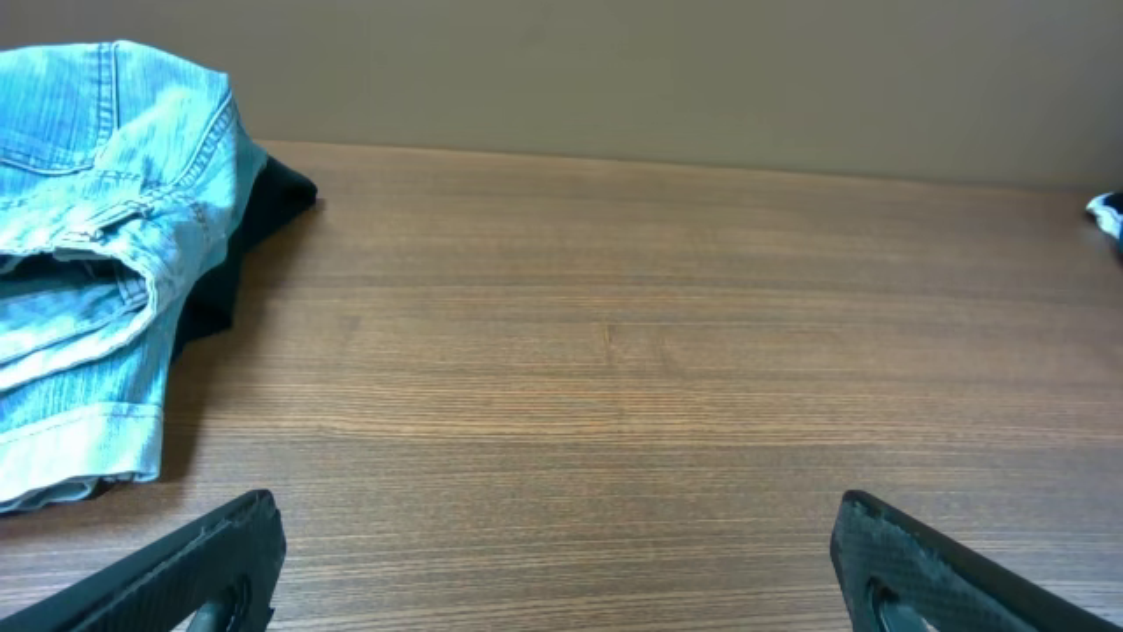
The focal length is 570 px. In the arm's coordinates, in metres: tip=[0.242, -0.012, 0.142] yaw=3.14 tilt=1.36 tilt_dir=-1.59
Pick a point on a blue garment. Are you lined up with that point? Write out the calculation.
Blue garment: pixel (130, 157)
Where the gripper would land, going straight down: below the picture
Offset right in the picture ≈ -0.250 m
Offset up in the picture ≈ 0.266 m
Picture right, in the arm's axes = (cos(yaw), sin(yaw)) = (cos(3.14), sin(3.14)) = (-1.000, 0.002)
Picture up, in the arm's axes = (-sin(yaw), cos(yaw)) = (-0.002, -1.000)
Move = offset right × picture right + offset up × picture up = -0.250 × (-1.000, 0.002) + 0.266 × (-0.002, -1.000) = (0.249, -0.267) m
Goal = tip + move = (0.242, -0.012) + (0.249, -0.267) = (0.491, -0.279) m
Distance to move = √(0.249² + (-0.267)²) = 0.365 m
Lined up (within 0.02 m)? 0.365 ≥ 0.02, so no
